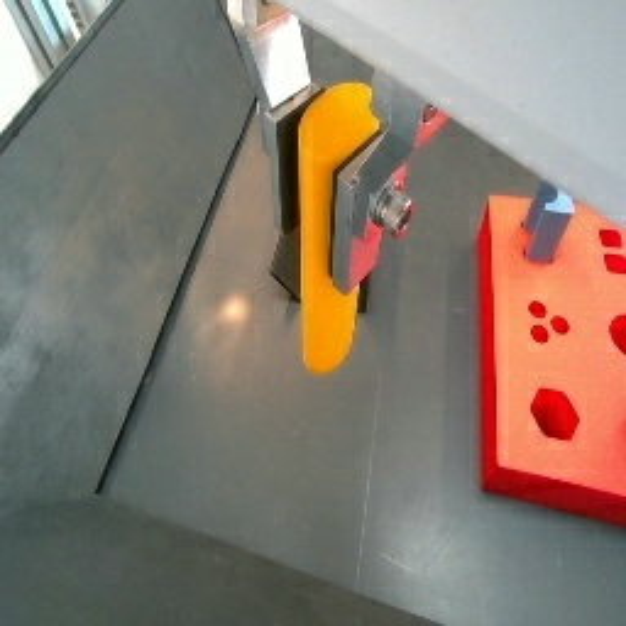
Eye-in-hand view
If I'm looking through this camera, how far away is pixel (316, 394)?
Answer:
The depth is 38.9cm.
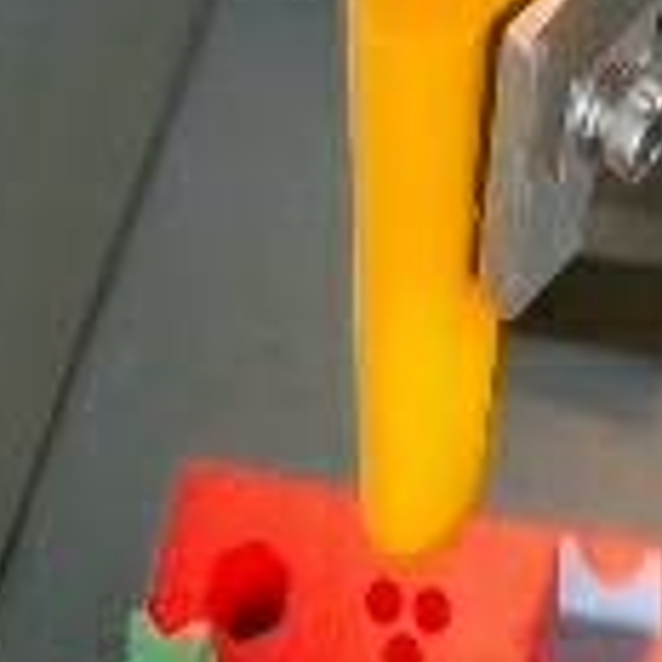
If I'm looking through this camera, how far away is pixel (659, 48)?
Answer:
The depth is 61.4cm.
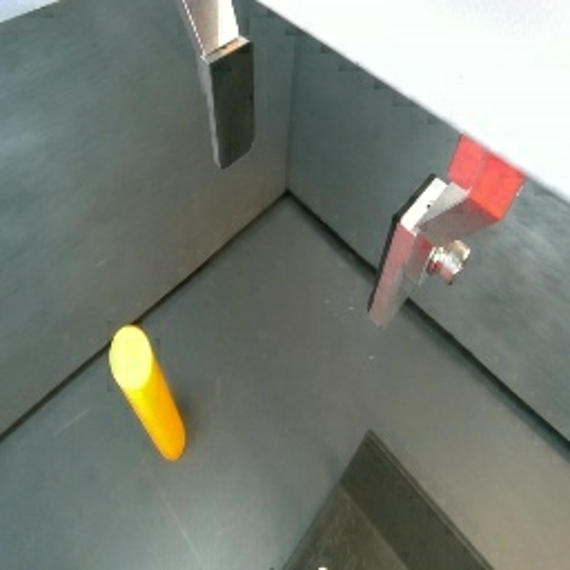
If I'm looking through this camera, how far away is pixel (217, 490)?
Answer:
The depth is 26.8cm.
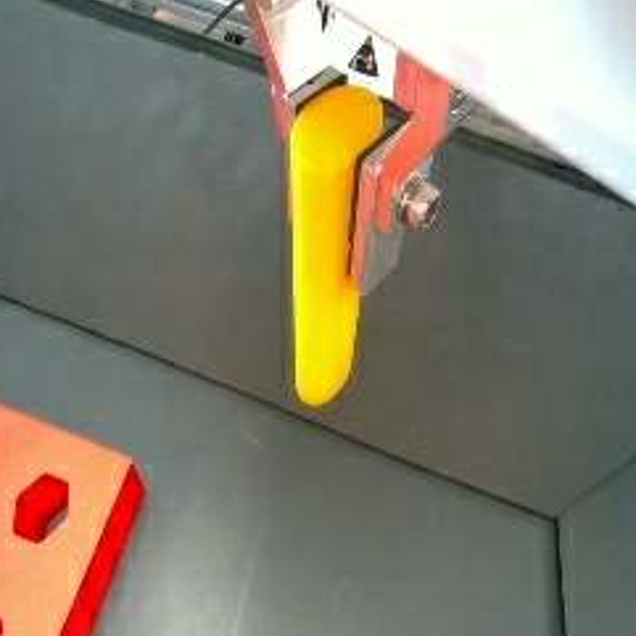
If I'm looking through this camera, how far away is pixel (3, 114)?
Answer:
The depth is 37.0cm.
